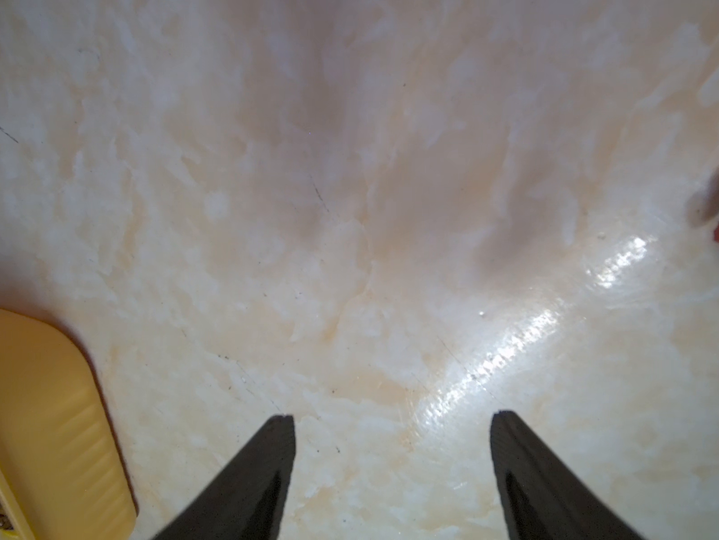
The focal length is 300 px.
Of the spot at [120, 236] and the spot at [530, 230], the more distant from the viewpoint is the spot at [120, 236].
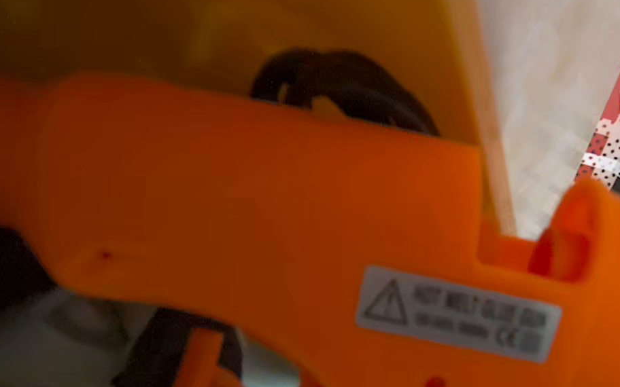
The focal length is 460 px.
Of the spot at [395, 340] and the spot at [606, 60], the more distant from the viewpoint is the spot at [606, 60].
